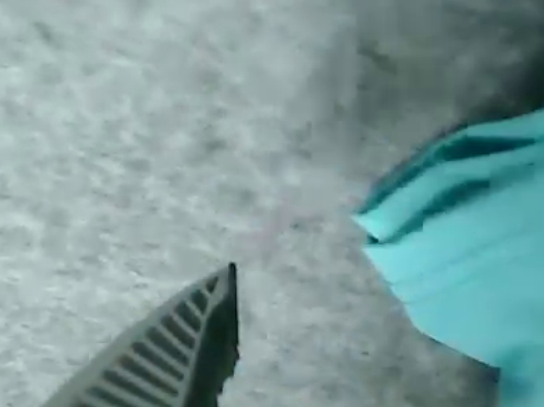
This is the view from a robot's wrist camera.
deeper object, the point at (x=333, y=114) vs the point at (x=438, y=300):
The point at (x=438, y=300).
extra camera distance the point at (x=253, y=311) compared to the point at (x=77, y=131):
3.7 centimetres.
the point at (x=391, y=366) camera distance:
18.7 centimetres.
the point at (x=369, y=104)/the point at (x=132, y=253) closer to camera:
The point at (x=369, y=104).
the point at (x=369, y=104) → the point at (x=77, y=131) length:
6.2 centimetres.
